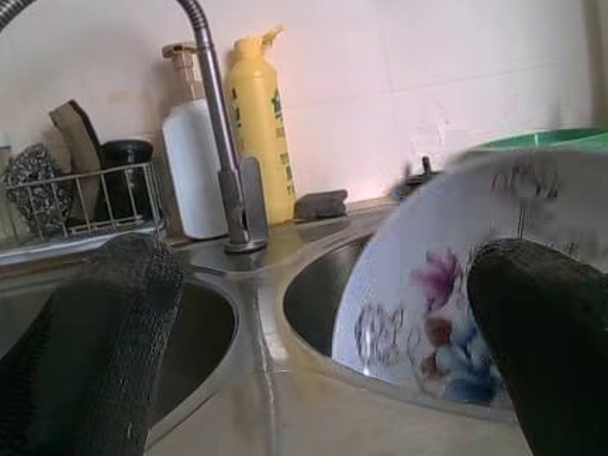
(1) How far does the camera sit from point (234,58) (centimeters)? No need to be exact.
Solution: 58 cm
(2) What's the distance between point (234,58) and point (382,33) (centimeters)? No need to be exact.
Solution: 17 cm
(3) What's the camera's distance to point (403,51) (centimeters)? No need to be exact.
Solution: 62 cm
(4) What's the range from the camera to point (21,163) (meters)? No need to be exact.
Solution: 0.53 m
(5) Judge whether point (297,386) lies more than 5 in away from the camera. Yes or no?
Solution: Yes
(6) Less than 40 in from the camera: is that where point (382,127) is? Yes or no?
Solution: Yes
